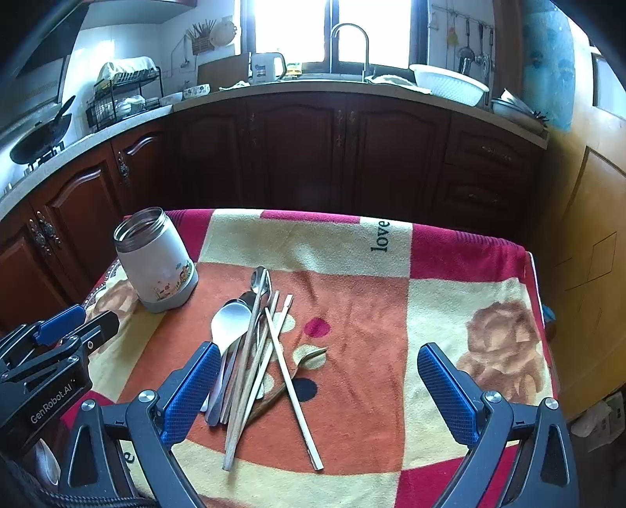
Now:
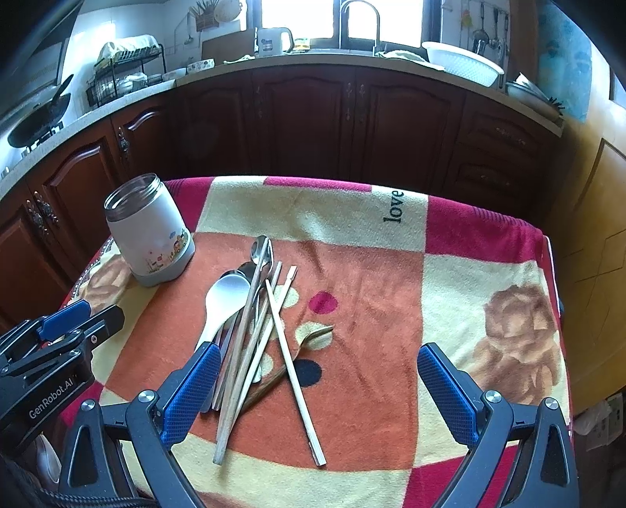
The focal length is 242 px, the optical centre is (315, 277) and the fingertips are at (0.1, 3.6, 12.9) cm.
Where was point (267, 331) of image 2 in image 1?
[267, 354]
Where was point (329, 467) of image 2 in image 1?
[326, 471]
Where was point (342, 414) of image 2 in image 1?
[336, 425]
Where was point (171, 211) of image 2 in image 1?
[177, 244]
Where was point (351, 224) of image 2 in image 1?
[341, 254]
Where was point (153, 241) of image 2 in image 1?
[161, 272]
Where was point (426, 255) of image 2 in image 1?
[411, 280]
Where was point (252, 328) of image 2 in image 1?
[254, 351]
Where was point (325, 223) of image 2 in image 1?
[317, 254]
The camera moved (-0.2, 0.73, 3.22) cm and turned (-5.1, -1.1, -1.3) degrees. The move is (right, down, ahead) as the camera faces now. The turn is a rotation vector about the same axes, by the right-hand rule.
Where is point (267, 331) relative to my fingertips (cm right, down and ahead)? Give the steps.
Same point in image 1: (267, 354)
Lens distortion: small
Without the rotation = (267, 354) rotated by (5.1, 1.1, 1.3) degrees = (271, 330)
Disparity in x = 271 - 267 = 4 px, too small to triangulate
Depth: about 23.7 cm
Right of the camera: about -4.8 cm
Down from the camera: about 5.5 cm
From the fingertips = (right, down, depth) - fingertips = (-4.8, 5.5, 23.7) - (0.1, 3.6, 12.9) = (-4.9, 1.9, 10.8) cm
Between the fingers? no
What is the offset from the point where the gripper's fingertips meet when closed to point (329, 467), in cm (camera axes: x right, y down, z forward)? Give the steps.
Same point in image 1: (326, 471)
Lens distortion: too large to triangulate
Depth: about 15.6 cm
Right of the camera: about 1.2 cm
Down from the camera: about 15.9 cm
From the fingertips = (right, down, depth) - fingertips = (1.2, 15.9, 15.6) - (0.1, 3.6, 12.9) = (1.1, 12.3, 2.7) cm
Between the fingers? no
